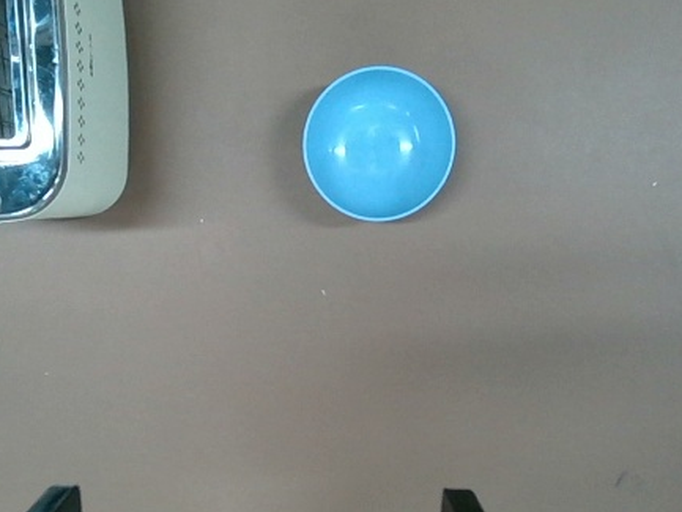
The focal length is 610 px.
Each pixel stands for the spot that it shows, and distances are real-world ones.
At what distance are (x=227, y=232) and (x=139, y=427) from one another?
22.3 cm

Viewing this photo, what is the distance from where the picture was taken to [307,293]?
61.1cm

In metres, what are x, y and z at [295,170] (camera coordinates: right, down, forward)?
(-0.045, -0.082, 0.602)

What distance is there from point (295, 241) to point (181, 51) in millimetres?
212

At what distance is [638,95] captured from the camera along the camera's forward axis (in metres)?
0.612

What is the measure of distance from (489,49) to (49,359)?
532 millimetres

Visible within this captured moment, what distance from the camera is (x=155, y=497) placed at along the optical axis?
0.617 meters

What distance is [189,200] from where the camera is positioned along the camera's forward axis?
1.959ft

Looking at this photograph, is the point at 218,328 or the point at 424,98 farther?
the point at 218,328

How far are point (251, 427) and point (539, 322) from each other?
312 millimetres

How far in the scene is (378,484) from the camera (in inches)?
24.75

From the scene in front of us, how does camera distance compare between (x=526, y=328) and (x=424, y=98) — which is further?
(x=526, y=328)

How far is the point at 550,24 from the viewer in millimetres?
603

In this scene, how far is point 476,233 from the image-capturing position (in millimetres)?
615

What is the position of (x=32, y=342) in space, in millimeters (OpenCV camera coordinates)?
(-315, 88, 597)

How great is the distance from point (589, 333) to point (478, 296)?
12.0cm

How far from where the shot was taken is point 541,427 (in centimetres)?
63.3

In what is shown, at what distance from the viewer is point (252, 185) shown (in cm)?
60.0

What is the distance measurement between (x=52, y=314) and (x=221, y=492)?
0.831 ft

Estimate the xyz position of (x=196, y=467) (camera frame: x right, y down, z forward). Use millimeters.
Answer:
(-152, 221, 617)
